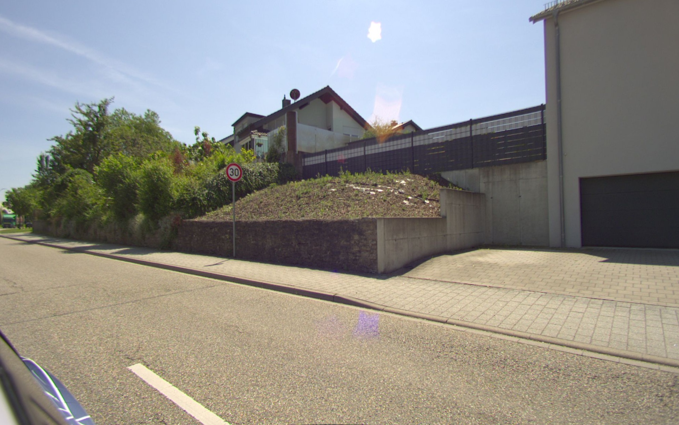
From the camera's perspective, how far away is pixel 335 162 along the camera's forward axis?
1794 centimetres

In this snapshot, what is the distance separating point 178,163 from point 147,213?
405 centimetres

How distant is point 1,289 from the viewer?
24.9 feet

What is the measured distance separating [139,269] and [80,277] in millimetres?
1520

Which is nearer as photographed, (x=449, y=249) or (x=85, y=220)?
(x=449, y=249)

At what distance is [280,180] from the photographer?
18.4 meters

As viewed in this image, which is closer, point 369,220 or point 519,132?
point 369,220

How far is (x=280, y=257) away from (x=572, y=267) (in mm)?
7035

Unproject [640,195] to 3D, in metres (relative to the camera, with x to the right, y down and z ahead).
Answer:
(8.92, -0.45, 10.25)

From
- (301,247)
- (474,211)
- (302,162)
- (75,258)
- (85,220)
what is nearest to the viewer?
(301,247)

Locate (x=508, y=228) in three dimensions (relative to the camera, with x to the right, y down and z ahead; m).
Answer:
(6.09, 0.60, 12.32)

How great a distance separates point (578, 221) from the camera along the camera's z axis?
10.9 meters

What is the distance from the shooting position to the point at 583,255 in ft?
29.1

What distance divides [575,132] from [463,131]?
144 inches

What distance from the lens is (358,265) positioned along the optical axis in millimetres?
8259

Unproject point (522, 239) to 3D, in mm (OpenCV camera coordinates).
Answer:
(6407, 931, 12032)

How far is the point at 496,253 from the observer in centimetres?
967

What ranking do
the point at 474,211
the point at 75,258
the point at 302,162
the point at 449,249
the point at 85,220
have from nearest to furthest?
the point at 449,249 → the point at 474,211 → the point at 75,258 → the point at 302,162 → the point at 85,220

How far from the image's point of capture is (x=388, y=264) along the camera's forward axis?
7.76 meters

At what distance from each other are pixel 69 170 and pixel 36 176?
5885 mm

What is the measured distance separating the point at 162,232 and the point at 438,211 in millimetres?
11207

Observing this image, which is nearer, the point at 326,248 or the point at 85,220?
the point at 326,248

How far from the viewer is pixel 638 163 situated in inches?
392
